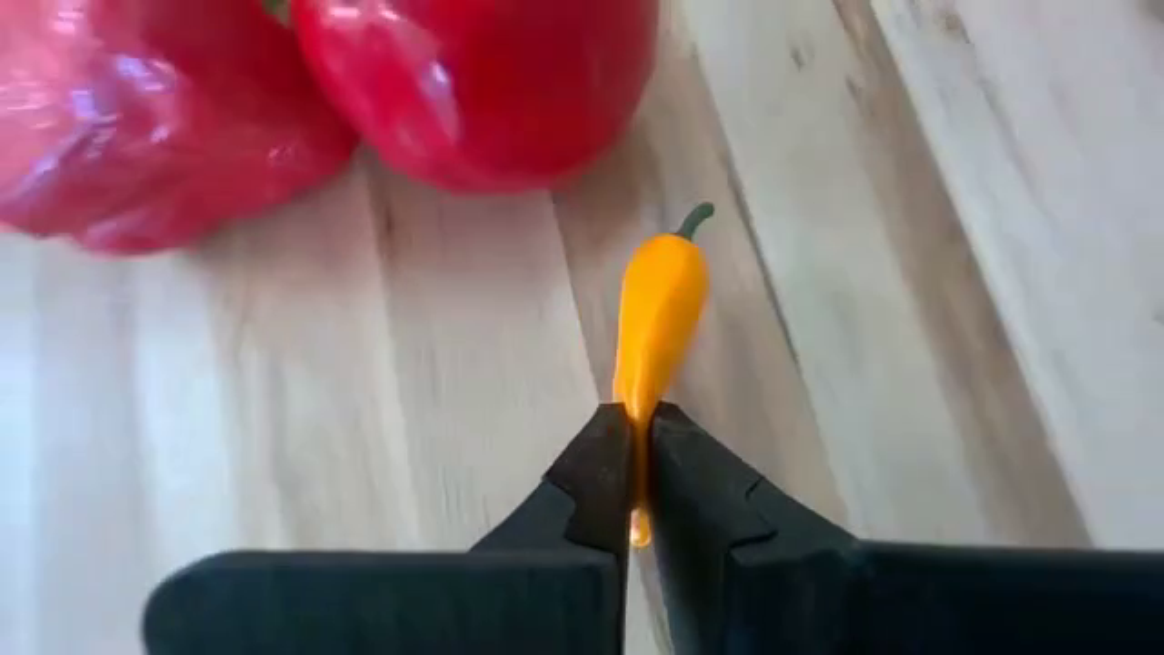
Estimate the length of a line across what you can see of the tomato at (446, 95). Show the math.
Physical span ≈ 5.4 cm
Edge pixels: (330, 95), (639, 95)
Apparent span = 639 - 330 = 309 px
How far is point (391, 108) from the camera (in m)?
0.10
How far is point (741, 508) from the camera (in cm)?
6.6
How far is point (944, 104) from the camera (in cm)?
13.3
